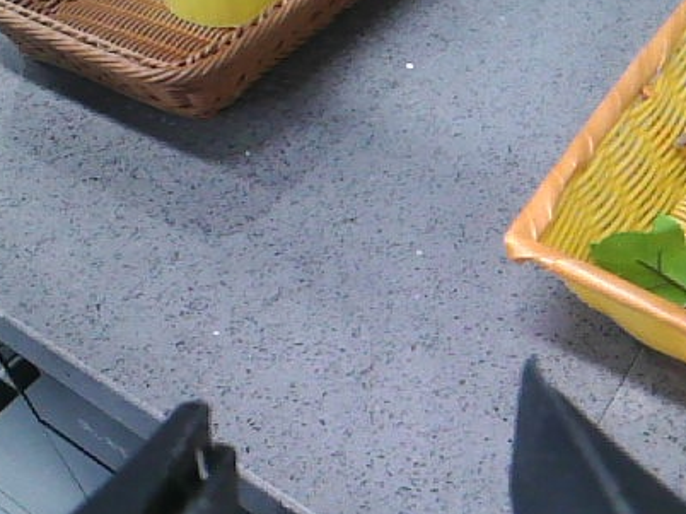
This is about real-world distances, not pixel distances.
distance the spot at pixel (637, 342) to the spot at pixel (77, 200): 31.7 centimetres
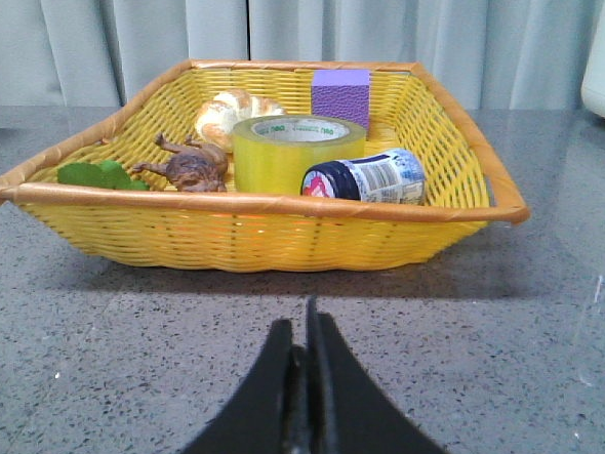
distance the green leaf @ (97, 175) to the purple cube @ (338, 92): 28.7 centimetres
